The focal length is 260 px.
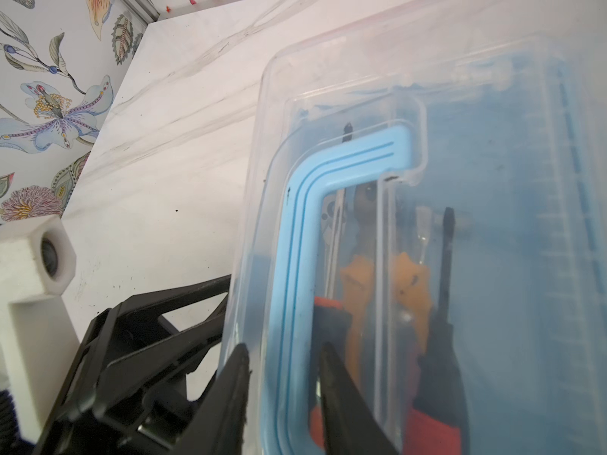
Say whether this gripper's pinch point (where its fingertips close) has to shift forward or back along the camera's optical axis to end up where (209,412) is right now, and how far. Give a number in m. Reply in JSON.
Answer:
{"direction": "back", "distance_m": 0.032}

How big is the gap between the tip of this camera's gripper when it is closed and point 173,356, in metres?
0.059

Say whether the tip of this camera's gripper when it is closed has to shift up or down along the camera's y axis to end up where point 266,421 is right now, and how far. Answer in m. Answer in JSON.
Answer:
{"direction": "down", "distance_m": 0.018}

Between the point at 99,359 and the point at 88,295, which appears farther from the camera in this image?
the point at 88,295

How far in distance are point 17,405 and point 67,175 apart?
21.79 inches

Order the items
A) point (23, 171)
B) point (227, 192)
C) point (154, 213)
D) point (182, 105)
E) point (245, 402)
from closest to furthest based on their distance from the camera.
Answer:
point (245, 402) → point (227, 192) → point (154, 213) → point (182, 105) → point (23, 171)

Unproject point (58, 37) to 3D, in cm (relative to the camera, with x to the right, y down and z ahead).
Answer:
(-45.6, -33.1, 41.7)

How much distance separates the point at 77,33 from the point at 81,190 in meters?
0.286

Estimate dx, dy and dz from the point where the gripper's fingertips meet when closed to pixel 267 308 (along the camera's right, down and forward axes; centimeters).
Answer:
(-0.7, -1.2, 2.0)

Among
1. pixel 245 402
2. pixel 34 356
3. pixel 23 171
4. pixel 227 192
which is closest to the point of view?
pixel 245 402

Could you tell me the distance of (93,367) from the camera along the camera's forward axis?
4.63 inches

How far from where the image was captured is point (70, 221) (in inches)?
16.84

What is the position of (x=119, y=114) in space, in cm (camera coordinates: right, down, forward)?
(-35.4, -20.3, 44.9)

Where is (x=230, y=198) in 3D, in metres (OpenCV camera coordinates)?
(-0.087, -0.033, 0.291)

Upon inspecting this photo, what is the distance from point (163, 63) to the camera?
1.405 ft

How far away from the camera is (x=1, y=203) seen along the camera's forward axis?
16.21 inches

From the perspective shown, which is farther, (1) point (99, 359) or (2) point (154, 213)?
(2) point (154, 213)

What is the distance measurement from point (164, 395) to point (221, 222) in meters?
0.189

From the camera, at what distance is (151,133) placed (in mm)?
390

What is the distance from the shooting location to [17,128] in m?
0.404

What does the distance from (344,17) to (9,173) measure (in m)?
0.609

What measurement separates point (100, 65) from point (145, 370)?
2.089 feet

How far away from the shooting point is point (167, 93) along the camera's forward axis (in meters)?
0.401

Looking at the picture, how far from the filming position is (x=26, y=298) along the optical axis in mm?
95

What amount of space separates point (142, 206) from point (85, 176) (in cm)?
21.0

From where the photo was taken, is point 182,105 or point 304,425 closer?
point 304,425

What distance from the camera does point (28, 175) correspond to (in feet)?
1.418
